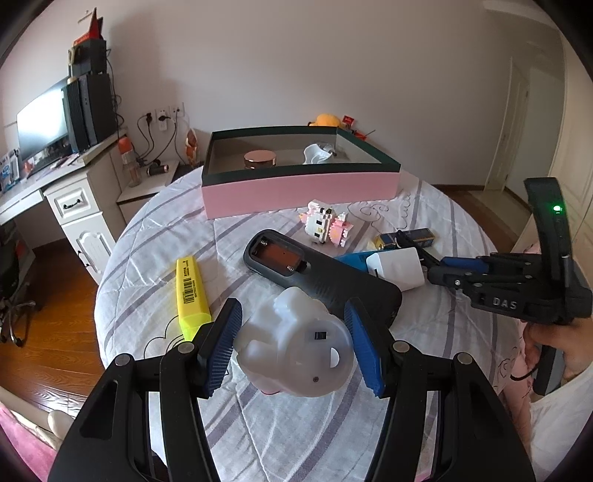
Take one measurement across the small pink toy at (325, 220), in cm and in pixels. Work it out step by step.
Physical span ≈ 4.1 cm
Edge pixels: (316, 242), (331, 207)
Span in the image = √((331 − 316)² + (242 − 207)²) = 38 px
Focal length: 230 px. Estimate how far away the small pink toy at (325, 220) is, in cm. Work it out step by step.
Depth = focal length × physical span / span in the image = 230 × 4.1 / 38 = 24.8 cm
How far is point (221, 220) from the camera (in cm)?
27.2
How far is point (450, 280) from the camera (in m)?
0.17
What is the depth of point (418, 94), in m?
1.30
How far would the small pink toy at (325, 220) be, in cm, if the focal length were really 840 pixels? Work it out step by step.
Depth = focal length × physical span / span in the image = 840 × 4.1 / 38 = 90.6 cm
